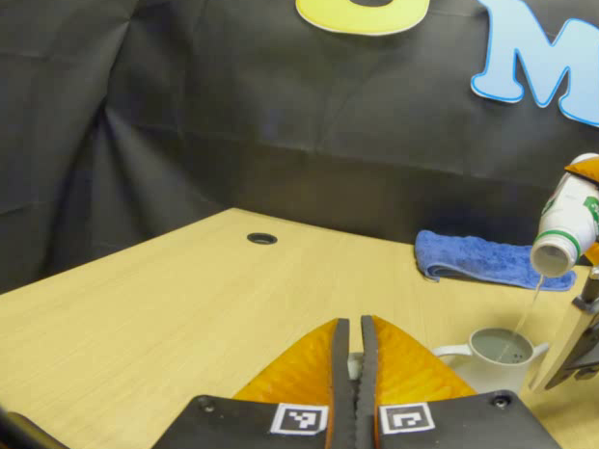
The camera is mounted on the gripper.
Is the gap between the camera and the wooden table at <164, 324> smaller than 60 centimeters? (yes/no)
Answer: yes
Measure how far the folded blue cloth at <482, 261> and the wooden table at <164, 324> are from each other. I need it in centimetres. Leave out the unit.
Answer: 52.8
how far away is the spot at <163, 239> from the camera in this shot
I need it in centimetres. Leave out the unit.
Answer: 51.3
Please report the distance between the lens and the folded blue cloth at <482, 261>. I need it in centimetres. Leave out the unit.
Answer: 50.2
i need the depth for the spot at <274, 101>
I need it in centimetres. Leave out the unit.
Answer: 62.6
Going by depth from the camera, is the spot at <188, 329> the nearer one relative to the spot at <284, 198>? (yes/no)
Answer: yes
